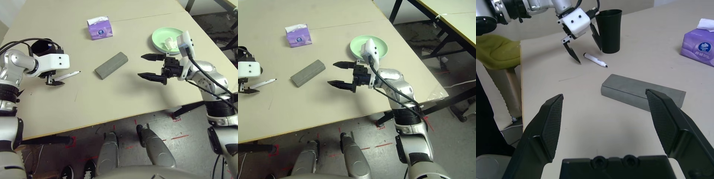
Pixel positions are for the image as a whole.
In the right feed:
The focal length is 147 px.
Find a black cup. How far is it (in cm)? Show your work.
Location: (608, 30)
Opposite edges: (608, 9), (608, 53)
Apparent span = 53 - 9 = 44 px
True span: about 13.4 cm
Depth = focal length * true span / apparent span = 147 * 13.4 / 44 = 44.8 cm
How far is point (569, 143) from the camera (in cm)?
24.9
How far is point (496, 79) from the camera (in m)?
0.997
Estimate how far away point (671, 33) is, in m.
0.537
